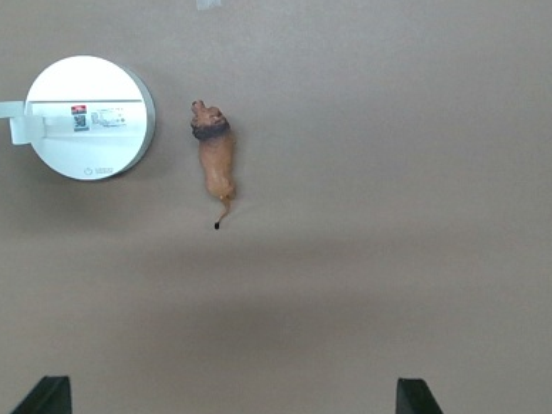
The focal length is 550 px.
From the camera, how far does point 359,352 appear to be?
0.587m

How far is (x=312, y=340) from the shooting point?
58.5cm

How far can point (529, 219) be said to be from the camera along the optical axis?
22.21 inches

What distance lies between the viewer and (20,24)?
1.749ft

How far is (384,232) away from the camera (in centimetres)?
56.7

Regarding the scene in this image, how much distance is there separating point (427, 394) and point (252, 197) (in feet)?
1.406

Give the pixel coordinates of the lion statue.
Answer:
[218,162]

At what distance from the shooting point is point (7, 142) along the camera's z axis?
21.75 inches

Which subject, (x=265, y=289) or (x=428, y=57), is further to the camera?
(x=265, y=289)

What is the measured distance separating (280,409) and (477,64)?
410mm

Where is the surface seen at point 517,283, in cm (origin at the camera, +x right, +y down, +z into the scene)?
(24.9, 7.9, 57.5)

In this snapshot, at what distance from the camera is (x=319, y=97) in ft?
1.788

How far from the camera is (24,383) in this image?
0.594 metres

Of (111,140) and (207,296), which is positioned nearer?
(111,140)

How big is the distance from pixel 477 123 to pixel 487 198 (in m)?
0.077

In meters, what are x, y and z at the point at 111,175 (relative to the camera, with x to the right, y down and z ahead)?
(-0.157, -0.030, 0.523)

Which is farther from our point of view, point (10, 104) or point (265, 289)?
point (265, 289)

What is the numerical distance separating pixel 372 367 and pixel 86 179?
0.356 meters
